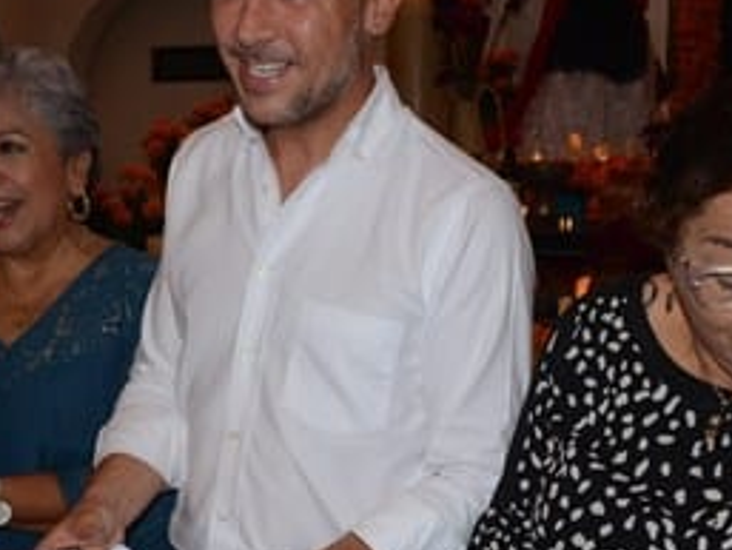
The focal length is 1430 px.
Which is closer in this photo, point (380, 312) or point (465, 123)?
point (380, 312)

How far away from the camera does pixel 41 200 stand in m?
2.41

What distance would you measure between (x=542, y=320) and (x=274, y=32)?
3.54 metres

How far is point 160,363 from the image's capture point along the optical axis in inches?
84.5

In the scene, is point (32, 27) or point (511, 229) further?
point (32, 27)

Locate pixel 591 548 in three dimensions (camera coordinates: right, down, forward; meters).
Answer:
(0.25, 0.31, 1.60)

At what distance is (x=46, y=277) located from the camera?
2.43 metres

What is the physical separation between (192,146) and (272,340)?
400mm

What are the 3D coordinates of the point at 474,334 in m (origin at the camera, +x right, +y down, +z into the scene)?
(0.14, 0.08, 1.83)

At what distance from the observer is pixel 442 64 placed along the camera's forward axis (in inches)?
301

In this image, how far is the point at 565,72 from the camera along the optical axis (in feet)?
27.1

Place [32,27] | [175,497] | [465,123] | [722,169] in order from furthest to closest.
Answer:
[32,27], [465,123], [175,497], [722,169]

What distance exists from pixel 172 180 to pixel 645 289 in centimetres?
78

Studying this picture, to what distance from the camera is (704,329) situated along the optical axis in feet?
5.19

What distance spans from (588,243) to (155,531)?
3.55m

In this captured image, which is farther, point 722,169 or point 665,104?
point 665,104

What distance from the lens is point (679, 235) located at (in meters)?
1.61

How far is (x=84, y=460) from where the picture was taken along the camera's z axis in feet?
7.53

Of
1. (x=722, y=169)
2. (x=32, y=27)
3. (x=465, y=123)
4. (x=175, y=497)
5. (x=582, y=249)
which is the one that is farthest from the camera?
(x=32, y=27)

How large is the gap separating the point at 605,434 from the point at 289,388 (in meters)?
0.45

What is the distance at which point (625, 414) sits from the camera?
1.64m

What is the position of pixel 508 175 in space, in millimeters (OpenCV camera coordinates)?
(623, -435, 6236)

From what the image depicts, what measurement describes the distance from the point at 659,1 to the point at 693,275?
8.15 metres
